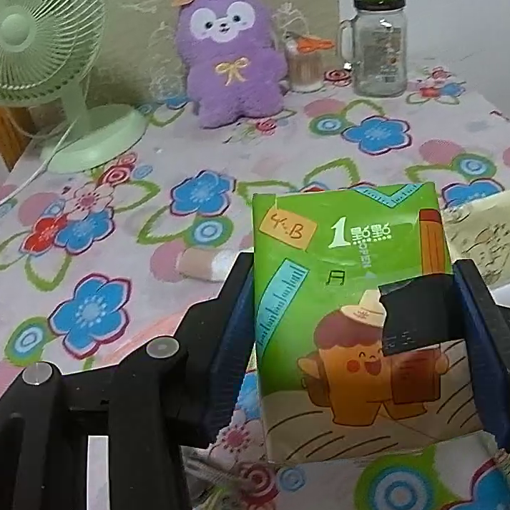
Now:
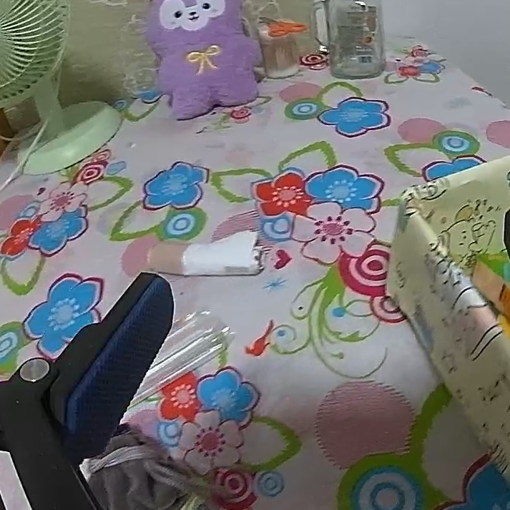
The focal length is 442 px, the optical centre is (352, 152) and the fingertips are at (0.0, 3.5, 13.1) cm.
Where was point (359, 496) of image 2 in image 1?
[375, 492]
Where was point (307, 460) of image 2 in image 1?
[327, 458]
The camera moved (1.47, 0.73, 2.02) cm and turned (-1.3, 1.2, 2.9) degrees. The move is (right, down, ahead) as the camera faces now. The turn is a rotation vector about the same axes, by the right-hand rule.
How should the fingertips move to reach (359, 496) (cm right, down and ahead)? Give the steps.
Match in image 1: (375, 492)
Lens distortion: too large to triangulate
Estimated depth: about 18.2 cm
Right of the camera: about 0.4 cm
Down from the camera: about 18.3 cm
Offset = (right, down, depth) - fingertips = (0.4, 18.3, 18.2) - (0.0, 3.5, 13.1) = (0.4, 14.8, 5.1) cm
Between the fingers? no
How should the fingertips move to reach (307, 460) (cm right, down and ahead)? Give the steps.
Match in image 1: (327, 458)
Lens distortion: too large to triangulate
Estimated depth: about 20.2 cm
Right of the camera: about -2.6 cm
Down from the camera: about 17.2 cm
Offset = (right, down, depth) - fingertips = (-2.6, 17.2, 20.2) - (0.0, 3.5, 13.1) = (-2.6, 13.7, 7.1) cm
Between the fingers? no
